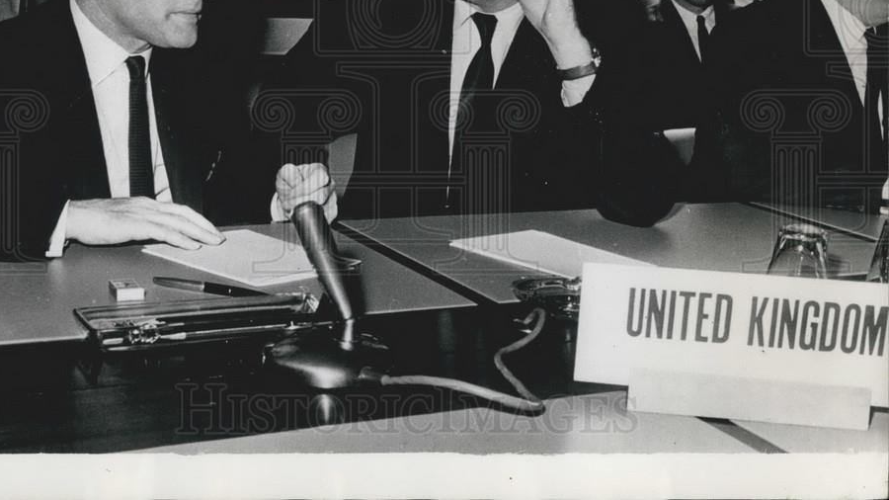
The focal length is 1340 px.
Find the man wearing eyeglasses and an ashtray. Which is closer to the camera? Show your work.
Man wearing eyeglasses: pixel (467, 59), depth ~ 193.2 cm
Ashtray: pixel (550, 293), depth ~ 130.8 cm
Compare the depths: 130.8 < 193.2
Closer: ashtray
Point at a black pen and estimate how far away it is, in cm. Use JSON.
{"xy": [204, 287], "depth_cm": 130.3}
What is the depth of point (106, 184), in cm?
167.7
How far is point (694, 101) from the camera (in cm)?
192.3
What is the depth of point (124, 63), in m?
1.720
